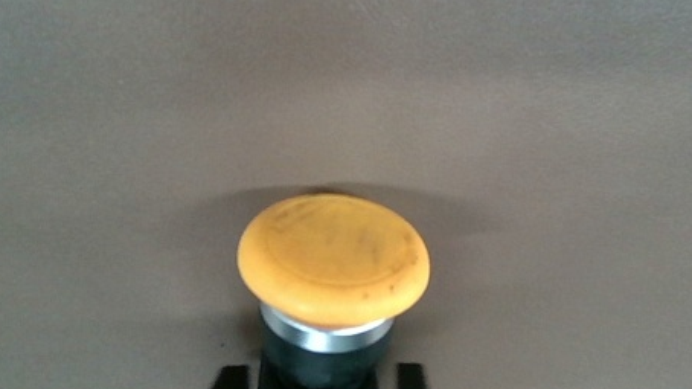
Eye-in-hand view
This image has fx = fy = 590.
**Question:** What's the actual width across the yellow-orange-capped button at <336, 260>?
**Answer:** about 3.8 centimeters

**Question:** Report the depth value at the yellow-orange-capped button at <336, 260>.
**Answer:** about 11.6 centimeters

